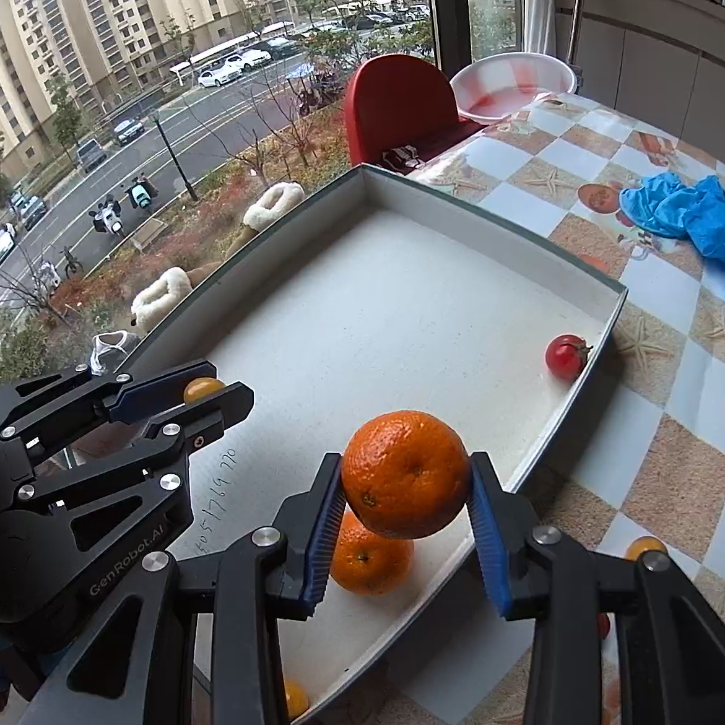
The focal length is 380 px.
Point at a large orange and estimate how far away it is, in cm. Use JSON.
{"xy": [405, 464], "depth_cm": 9.8}
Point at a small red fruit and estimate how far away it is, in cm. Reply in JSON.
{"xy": [566, 355], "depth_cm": 18.2}
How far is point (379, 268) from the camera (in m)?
0.245
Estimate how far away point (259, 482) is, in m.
0.179
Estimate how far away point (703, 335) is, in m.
0.201
